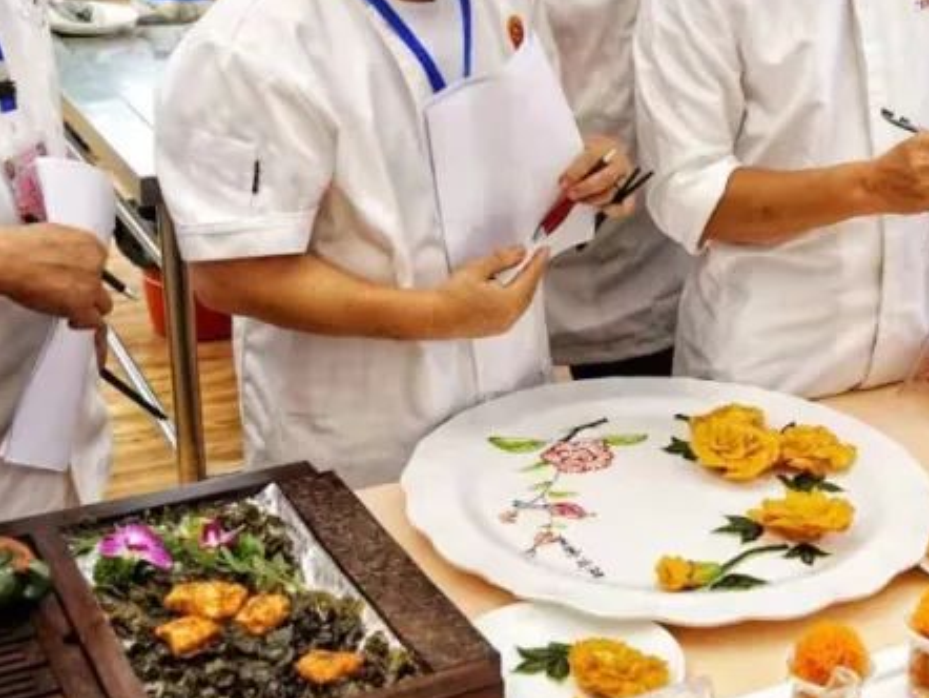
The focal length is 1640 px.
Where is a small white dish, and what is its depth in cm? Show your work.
Location: (562, 631)
Edges: (505, 663), (675, 640)
Apparent size = sqrt((675 - 505)**2 + (663 - 640)**2) = 172 px
Real size ~ 14.0 cm
Distance from the camera = focal length * real size / apparent size = 1640 * 14.0 / 172 = 133.5 cm
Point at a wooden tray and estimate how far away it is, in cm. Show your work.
Location: (368, 577)
Edges: (55, 589), (499, 659)
Apparent size = sqrt((499 - 55)**2 + (659 - 589)**2) = 449 px
Real size ~ 33.6 cm
Distance from the camera = focal length * real size / apparent size = 1640 * 33.6 / 449 = 122.7 cm
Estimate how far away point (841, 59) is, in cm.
182.3
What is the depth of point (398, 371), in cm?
166.8
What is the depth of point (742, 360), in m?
1.857
